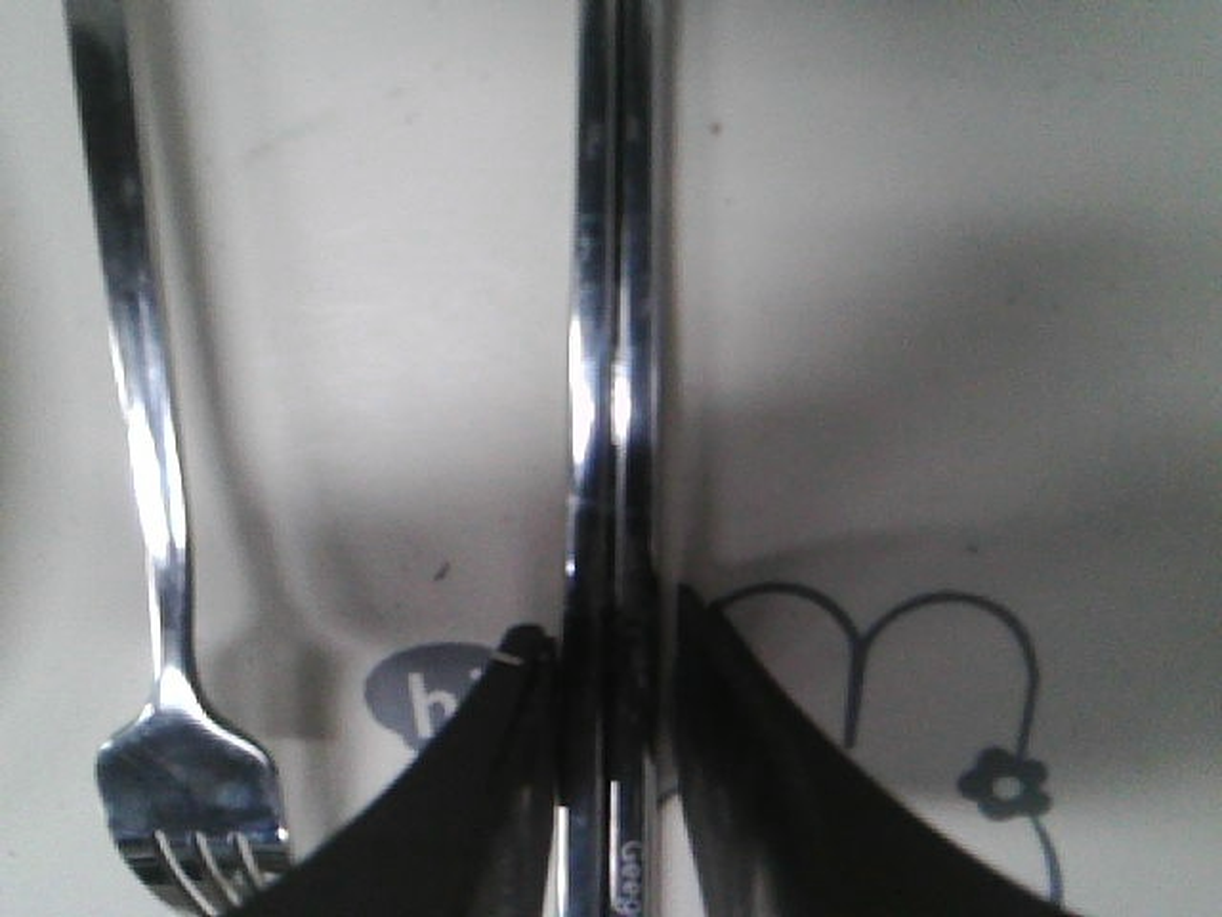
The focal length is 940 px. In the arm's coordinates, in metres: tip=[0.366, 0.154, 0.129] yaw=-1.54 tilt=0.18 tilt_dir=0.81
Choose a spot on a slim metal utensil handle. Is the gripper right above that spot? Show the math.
Slim metal utensil handle: pixel (100, 125)
Going straight down, the gripper lands at: (634, 671)
Offset right in the picture ≈ -0.061 m
Offset up in the picture ≈ 0.070 m
Picture right, in the arm's axes = (cos(yaw), sin(yaw)) = (cos(-1.54), sin(-1.54)) = (0.031, -1.000)
Picture up, in the arm's axes = (-sin(yaw), cos(yaw)) = (1.000, 0.031)
Move = offset right × picture right + offset up × picture up = -0.061 × (0.031, -1.000) + 0.070 × (1.000, 0.031) = (0.068, 0.063) m
New position = tip + move = (0.366, 0.154) + (0.068, 0.063) = (0.434, 0.217) m
Distance to move = √(0.068² + 0.063²) = 0.093 m
Lined up (within 0.02 m)? 0.093 ≥ 0.02, so no
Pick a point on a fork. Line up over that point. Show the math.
Fork: pixel (188, 788)
Going straight down, the gripper lands at: (634, 671)
Offset right in the picture ≈ -0.055 m
Offset up in the picture ≈ -0.010 m
Picture right, in the arm's axes = (cos(yaw), sin(yaw)) = (cos(-1.54), sin(-1.54)) = (0.031, -1.000)
Picture up, in the arm's axes = (-sin(yaw), cos(yaw)) = (1.000, 0.031)
Move = offset right × picture right + offset up × picture up = -0.055 × (0.031, -1.000) + (-0.010) × (1.000, 0.031) = (-0.012, 0.055) m
New position = tip + move = (0.366, 0.154) + (-0.012, 0.055) = (0.354, 0.209) m
Distance to move = √((-0.012)² + 0.055²) = 0.056 m
Lined up before the move (within 0.02 m)? 0.056 ≥ 0.02, so no
